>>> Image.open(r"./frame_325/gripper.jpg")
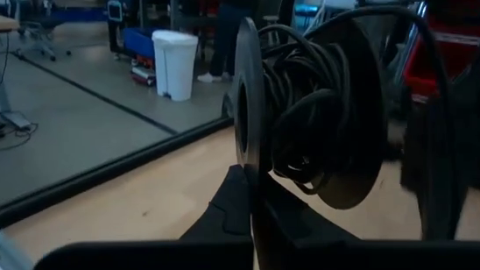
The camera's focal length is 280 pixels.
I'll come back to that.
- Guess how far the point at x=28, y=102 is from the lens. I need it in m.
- about 2.46 meters
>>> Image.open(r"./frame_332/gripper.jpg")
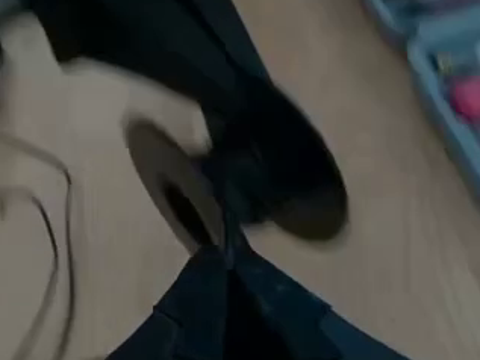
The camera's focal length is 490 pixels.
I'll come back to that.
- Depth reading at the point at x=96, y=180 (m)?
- about 0.31 meters
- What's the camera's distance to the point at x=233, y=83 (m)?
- about 0.14 meters
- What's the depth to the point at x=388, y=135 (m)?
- about 0.30 meters
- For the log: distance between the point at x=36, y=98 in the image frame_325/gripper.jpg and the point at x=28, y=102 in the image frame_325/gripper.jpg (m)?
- about 0.11 meters
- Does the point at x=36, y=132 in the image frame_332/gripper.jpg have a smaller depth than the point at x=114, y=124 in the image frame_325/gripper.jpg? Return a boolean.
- true
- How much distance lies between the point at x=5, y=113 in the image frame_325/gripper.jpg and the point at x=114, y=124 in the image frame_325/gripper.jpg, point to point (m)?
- about 0.86 meters
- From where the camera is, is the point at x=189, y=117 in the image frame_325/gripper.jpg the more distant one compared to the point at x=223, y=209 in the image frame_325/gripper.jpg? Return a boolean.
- true
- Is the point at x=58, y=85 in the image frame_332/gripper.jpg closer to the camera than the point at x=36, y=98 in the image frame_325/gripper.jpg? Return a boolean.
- true
